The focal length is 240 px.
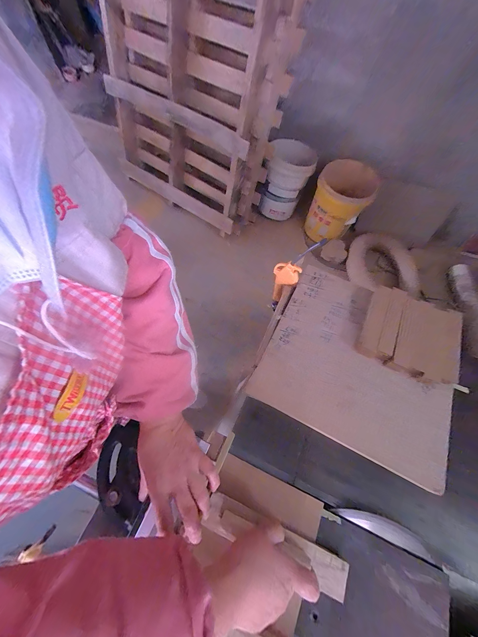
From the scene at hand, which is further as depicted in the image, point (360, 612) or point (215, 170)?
point (215, 170)

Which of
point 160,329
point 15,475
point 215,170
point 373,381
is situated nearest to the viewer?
point 15,475

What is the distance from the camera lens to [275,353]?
1.484 ft

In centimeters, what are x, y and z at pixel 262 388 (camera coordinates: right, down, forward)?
(4.3, 12.8, 43.4)

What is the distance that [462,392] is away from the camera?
450mm

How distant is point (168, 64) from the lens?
121.4 cm

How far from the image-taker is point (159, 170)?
5.308 feet

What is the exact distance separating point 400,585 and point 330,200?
1514 mm

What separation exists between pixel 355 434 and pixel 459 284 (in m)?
1.674

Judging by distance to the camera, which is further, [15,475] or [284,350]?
[284,350]

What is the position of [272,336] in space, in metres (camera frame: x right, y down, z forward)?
(0.065, 0.035, 0.467)

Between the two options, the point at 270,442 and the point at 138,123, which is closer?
the point at 270,442

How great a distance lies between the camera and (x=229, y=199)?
1503mm

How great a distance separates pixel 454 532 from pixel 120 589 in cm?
45.9

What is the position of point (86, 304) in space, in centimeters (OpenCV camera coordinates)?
(-13.0, -1.2, 20.3)

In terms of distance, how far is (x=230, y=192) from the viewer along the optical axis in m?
1.470

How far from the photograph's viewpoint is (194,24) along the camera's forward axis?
1.112m

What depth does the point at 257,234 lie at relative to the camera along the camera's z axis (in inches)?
64.58

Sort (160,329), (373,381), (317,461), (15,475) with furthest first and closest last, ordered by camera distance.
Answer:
(373,381) > (317,461) > (160,329) > (15,475)

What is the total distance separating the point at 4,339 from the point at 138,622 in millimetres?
230

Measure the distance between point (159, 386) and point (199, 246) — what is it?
1.504m

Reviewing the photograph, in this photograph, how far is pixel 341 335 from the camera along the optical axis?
47.5 centimetres

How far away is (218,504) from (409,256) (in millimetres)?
1843
